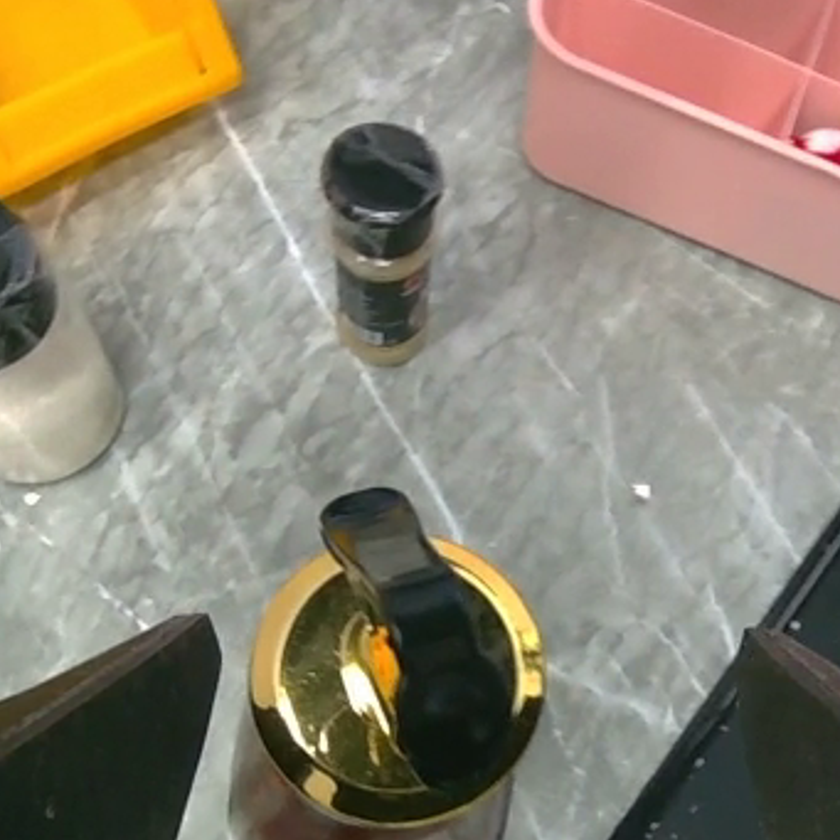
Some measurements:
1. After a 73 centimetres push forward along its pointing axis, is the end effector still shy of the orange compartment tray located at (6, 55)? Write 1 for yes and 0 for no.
0
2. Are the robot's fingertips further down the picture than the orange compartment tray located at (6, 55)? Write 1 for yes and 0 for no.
1.
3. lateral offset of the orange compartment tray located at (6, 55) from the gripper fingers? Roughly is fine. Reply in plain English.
Measured sideways from the fingers, the position of the orange compartment tray located at (6, 55) is 9 inches left.
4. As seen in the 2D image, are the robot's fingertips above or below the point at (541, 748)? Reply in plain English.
The robot's fingertips appear above the point at (541, 748) in the 2D image.
